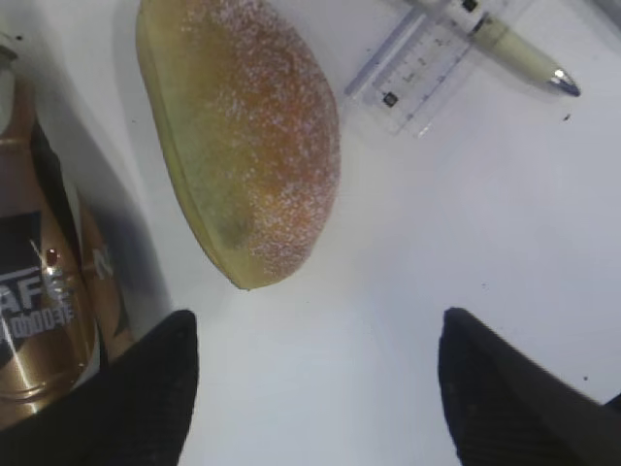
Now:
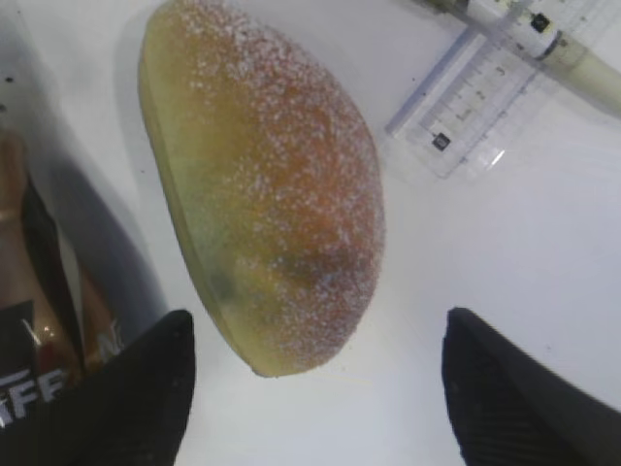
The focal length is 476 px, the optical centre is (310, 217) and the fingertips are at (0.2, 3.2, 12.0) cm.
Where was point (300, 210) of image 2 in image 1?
[268, 128]
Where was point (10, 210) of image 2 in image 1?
[19, 138]
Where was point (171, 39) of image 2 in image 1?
out of view
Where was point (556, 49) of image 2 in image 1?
[483, 27]
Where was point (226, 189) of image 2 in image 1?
[209, 113]
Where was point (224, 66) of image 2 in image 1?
[209, 14]
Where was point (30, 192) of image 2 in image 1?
[37, 128]
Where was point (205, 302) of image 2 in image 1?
[187, 214]
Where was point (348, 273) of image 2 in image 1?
[307, 184]
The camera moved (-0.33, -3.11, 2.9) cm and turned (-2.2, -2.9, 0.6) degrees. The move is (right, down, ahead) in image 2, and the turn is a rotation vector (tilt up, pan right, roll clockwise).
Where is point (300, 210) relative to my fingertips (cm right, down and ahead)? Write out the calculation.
Same point in image 1: (268, 128)
Lens distortion: small
Corrected for the turn = (268, 128) rotated by (2.2, 2.9, -0.6) degrees = (291, 110)
Disparity in y = 110 - 210 = -100 px
Pixels from centre = 110 - 217 = -107 px
Depth = (focal length * move down - pixels from centre * move ahead) / disparity = (476 * (-3.11) - (-107) * 2.9) / (-100) = (-1480.36 - (-310.3)) / (-100) = -1170.06 / (-100) = 11.7 cm
Right of the camera = (x - centre x) * depth / focal length = (300 - 310) * 11.7 / 476 = -0.2 cm
Down from the camera = (y - centre y) * depth / focal length = (210 - 217) * 11.7 / 476 = -0.2 cm
Offset = (right, down, depth) - fingertips = (-0.2, -0.2, 11.7) - (0.2, 3.2, 12.0) = (-0.4, -3.4, -0.3) cm
If I closed now, would that point be between the fingertips? no
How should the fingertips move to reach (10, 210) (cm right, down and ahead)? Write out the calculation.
Same point in image 1: (19, 138)
Lens distortion: small
Corrected for the turn = (19, 138) rotated by (2.2, 2.9, -0.6) degrees = (48, 125)
Disparity in y = 125 - 210 = -85 px
Pixels from centre = 125 - 217 = -92 px
Depth = (focal length * move down - pixels from centre * move ahead) / disparity = (476 * (-3.11) - (-92) * 2.9) / (-85) = (-1480.36 - (-266.8)) / (-85) = -1213.56 / (-85) = 14.3 cm
Right of the camera = (x - centre x) * depth / focal length = (10 - 310) * 14.3 / 476 = -9.0 cm
Down from the camera = (y - centre y) * depth / focal length = (210 - 217) * 14.3 / 476 = -0.2 cm
Offset = (right, down, depth) - fingertips = (-9.0, -0.2, 14.3) - (0.2, 3.2, 12.0) = (-9.2, -3.4, 2.3) cm
If I closed now, would that point be between the fingertips? no
